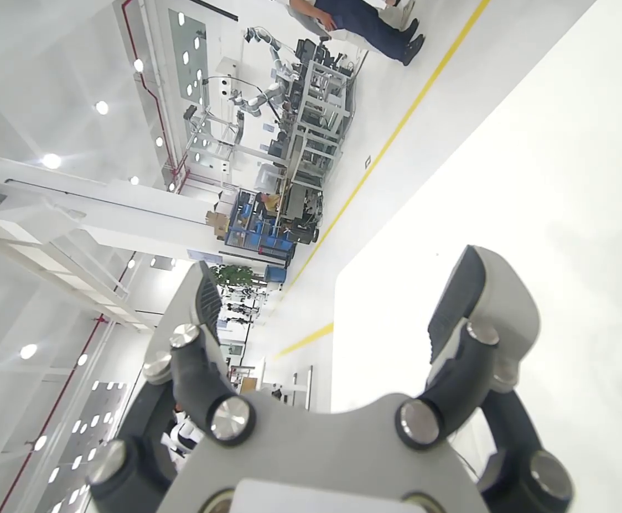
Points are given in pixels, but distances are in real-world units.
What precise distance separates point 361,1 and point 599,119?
9.251 feet

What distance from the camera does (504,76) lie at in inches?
46.20

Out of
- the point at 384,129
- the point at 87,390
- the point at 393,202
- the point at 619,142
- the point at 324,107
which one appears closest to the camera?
the point at 619,142

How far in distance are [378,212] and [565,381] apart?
216.4 centimetres

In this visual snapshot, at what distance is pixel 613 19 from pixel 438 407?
472 millimetres

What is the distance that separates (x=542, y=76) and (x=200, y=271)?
49.4 cm

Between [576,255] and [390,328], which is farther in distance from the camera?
[390,328]

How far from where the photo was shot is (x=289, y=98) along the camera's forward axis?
12.935 ft

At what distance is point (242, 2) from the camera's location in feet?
13.548

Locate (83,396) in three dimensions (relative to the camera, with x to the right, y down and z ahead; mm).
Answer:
(-4858, 2983, 5813)

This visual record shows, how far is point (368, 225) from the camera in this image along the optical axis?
8.049 feet

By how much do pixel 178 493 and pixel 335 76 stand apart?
4843 millimetres

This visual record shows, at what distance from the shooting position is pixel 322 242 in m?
3.945

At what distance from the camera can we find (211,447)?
2.27 inches

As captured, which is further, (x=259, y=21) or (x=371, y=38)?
(x=259, y=21)

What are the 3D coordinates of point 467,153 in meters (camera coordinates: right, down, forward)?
(0.285, -0.188, 0.417)

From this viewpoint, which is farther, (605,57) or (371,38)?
(371,38)

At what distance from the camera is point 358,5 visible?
2.062 m

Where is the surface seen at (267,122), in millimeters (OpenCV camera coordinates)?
(-863, -2701, 4870)

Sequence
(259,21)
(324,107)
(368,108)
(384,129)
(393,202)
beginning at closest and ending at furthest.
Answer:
(393,202) → (384,129) → (368,108) → (324,107) → (259,21)

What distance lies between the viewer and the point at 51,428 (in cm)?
544.4

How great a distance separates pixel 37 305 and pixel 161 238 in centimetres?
221.2

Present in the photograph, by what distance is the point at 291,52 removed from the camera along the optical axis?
414.5 centimetres
